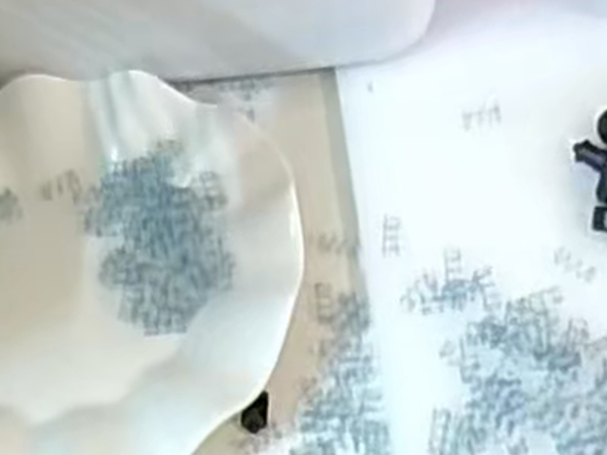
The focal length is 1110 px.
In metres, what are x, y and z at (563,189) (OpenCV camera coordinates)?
(0.103, -0.016, 0.446)

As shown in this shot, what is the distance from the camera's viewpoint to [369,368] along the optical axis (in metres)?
0.417

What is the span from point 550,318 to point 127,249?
0.534 feet

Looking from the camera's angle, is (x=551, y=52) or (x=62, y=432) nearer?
(x=62, y=432)

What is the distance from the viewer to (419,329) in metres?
0.415

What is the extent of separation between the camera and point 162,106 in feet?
1.511

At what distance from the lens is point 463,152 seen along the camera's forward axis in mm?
457

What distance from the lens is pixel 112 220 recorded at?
44.7cm

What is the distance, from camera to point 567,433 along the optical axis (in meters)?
0.393

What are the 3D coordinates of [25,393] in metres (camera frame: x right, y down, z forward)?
(-0.100, 0.060, 0.406)

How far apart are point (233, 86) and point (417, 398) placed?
0.169 m

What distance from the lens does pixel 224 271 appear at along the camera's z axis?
0.424m

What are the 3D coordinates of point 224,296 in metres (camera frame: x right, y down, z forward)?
(-0.030, 0.026, 0.421)

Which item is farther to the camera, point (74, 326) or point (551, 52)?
point (551, 52)

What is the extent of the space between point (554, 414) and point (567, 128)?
0.124 m

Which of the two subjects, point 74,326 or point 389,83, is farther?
point 389,83

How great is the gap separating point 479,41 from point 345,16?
0.063 m

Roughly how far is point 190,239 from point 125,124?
63 millimetres

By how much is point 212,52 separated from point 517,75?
0.427ft

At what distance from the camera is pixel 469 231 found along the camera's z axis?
1.423 feet

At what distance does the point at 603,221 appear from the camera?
43.6 centimetres
